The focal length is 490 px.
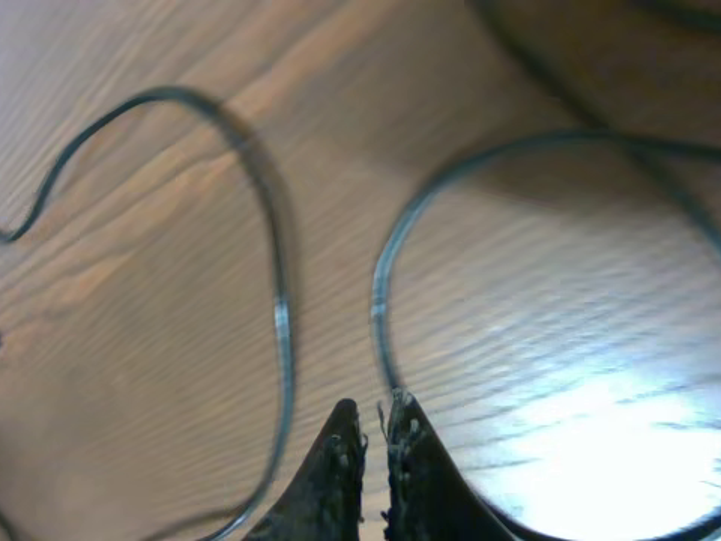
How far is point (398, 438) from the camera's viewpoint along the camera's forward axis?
0.080m

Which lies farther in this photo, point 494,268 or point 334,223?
point 334,223

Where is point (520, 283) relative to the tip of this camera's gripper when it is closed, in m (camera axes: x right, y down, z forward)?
(0.056, -0.030, 0.075)

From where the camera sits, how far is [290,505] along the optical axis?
62 mm

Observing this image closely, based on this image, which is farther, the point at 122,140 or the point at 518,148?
the point at 122,140

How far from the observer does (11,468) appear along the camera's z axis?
0.359 metres

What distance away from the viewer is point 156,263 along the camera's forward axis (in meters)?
0.254

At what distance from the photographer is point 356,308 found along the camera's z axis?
202 mm

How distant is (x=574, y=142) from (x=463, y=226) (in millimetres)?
46

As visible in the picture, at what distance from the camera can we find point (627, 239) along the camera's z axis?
153 mm

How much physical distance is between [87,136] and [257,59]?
0.122 metres

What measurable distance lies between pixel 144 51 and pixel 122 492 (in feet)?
0.833

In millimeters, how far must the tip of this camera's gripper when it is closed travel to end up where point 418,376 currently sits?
101

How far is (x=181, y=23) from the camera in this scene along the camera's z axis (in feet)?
0.741

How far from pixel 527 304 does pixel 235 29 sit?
169mm

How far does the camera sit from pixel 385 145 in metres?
0.187

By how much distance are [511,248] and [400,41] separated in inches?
3.38

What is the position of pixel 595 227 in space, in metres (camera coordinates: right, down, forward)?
(0.076, -0.014, 0.156)

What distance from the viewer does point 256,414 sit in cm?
23.7

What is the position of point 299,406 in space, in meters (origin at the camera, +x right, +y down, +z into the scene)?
(-0.028, 0.062, 0.224)

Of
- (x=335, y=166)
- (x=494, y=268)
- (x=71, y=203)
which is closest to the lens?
(x=494, y=268)

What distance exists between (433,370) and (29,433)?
309 millimetres

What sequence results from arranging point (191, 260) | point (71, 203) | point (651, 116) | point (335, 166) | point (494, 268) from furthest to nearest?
point (71, 203) → point (191, 260) → point (335, 166) → point (494, 268) → point (651, 116)

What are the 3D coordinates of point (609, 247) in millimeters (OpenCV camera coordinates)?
(80, -7, 155)

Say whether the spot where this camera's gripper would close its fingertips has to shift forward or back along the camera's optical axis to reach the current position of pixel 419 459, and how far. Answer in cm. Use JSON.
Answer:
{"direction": "back", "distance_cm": 2.2}

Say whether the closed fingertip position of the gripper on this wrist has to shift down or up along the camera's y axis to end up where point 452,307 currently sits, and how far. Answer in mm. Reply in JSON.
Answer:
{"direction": "up", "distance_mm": 21}

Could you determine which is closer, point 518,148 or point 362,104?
point 518,148
